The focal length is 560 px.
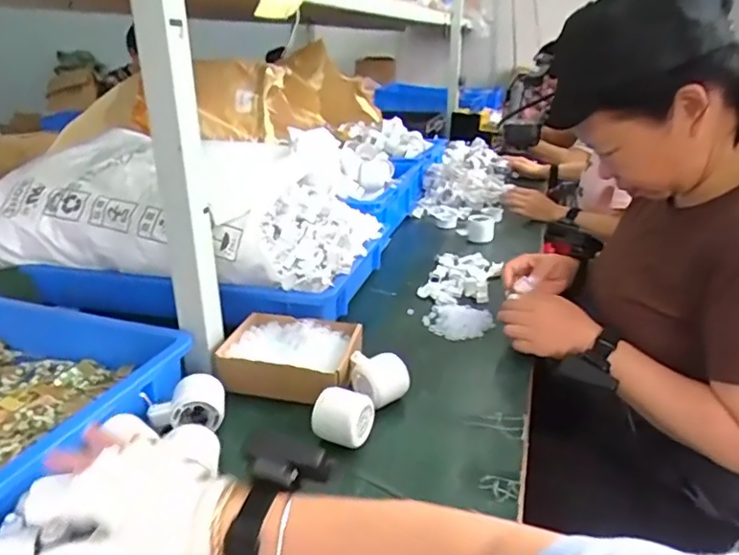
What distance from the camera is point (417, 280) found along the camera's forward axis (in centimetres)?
110.3

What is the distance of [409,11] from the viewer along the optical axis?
7.095ft

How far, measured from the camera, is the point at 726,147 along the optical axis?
0.736 meters

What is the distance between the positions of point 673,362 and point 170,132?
0.715m

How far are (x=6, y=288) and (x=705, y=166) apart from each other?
1.242 metres

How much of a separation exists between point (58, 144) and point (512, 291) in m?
1.208

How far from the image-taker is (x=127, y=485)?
1.466 ft

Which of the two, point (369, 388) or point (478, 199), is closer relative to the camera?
point (369, 388)

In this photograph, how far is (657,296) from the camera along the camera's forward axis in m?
0.762

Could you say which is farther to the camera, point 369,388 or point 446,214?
point 446,214

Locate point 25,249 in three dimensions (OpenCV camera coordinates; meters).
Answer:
(-0.576, -0.047, 0.936)

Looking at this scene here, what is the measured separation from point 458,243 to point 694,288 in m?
0.659

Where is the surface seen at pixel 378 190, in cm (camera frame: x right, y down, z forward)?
(2.1, -19.6, 126.8)

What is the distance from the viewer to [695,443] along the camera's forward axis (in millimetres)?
710

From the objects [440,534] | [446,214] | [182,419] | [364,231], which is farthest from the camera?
[446,214]

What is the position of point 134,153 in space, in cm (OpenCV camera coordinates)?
(-41.0, -21.6, 97.6)

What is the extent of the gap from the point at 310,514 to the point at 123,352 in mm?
464

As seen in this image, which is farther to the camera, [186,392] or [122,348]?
[122,348]

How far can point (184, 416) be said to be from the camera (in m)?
0.639

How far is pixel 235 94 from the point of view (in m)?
1.372

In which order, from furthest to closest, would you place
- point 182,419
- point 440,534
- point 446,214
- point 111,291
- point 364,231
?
point 446,214
point 364,231
point 111,291
point 182,419
point 440,534

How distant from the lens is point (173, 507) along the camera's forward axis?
1.431 ft

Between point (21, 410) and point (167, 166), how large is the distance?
33.7 centimetres
